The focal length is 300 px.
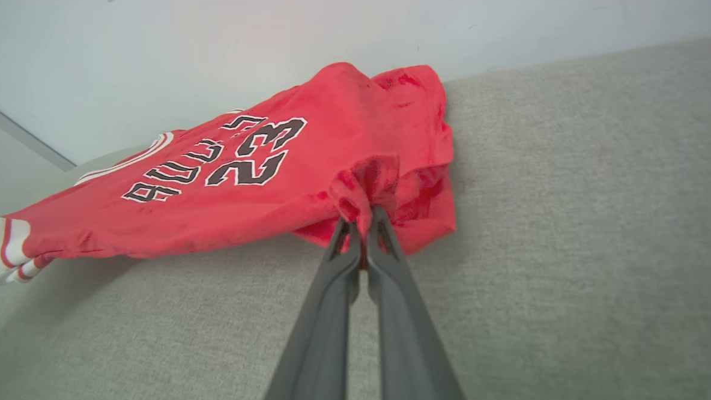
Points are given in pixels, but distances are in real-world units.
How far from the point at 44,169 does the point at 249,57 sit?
77.4 centimetres

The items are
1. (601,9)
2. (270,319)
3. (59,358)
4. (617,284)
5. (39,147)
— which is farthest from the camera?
(39,147)

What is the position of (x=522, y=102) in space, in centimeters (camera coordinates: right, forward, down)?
(12.2, 20.9, -7.2)

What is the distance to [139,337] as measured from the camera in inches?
7.09

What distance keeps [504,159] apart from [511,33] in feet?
0.891

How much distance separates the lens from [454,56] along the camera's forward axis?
387mm

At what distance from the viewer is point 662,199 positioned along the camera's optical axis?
13.0 centimetres

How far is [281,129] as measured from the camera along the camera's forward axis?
0.904ft

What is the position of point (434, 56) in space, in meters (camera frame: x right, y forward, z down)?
(0.107, 0.392, -0.194)

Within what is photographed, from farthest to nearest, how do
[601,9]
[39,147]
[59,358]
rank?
[39,147] → [601,9] → [59,358]

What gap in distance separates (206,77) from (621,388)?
0.587 meters

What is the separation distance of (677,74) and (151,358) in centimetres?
38.1

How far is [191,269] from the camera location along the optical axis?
202 mm

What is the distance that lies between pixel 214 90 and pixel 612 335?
0.579 m

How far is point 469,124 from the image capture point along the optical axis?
0.210 m

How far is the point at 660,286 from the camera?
0.360ft

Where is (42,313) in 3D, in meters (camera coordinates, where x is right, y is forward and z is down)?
(-0.257, 0.231, 0.094)

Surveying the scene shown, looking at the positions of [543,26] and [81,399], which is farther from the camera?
[543,26]

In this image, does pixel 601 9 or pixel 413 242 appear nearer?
pixel 413 242

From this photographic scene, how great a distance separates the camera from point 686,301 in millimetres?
104

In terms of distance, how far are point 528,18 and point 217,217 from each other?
399 millimetres

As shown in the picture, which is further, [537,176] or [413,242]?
[537,176]

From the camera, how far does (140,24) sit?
1.420 ft
